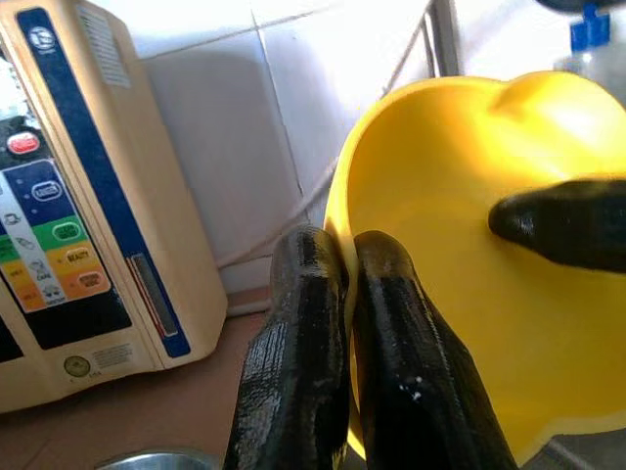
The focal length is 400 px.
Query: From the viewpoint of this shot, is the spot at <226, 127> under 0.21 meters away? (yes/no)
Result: no
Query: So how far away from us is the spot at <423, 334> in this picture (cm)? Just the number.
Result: 6.4
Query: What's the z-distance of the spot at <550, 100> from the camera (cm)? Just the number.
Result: 15.1
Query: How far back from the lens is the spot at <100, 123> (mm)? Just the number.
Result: 256
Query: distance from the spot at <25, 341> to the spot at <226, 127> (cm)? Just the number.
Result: 26.4
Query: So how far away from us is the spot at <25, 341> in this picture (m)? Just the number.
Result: 0.293
